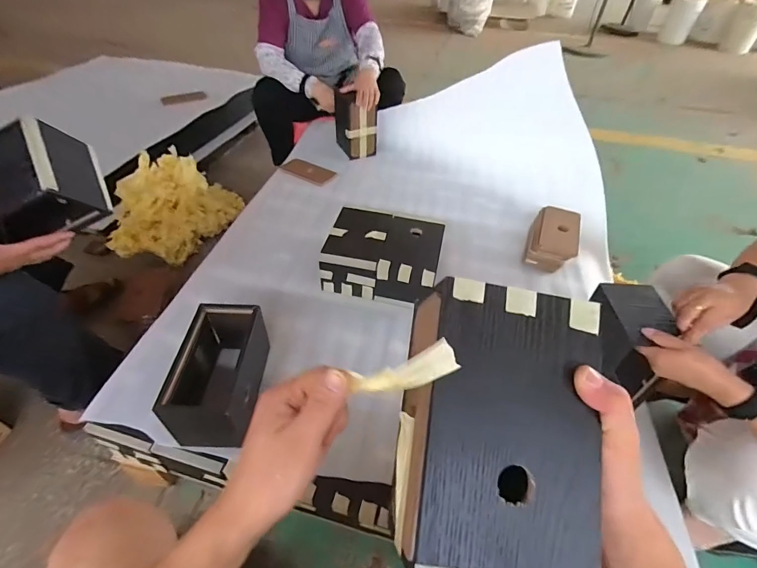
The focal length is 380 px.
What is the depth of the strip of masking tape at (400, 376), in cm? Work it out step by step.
Edge pixels: (351, 390), (454, 352)
Physical size ~ 8.2 cm
Size in the image = sqrt((454 - 351)**2 + (390 - 352)**2) = 110 px
Depth = focal length * physical size / size in the image = 380 * 8.2 / 110 = 28.3 cm
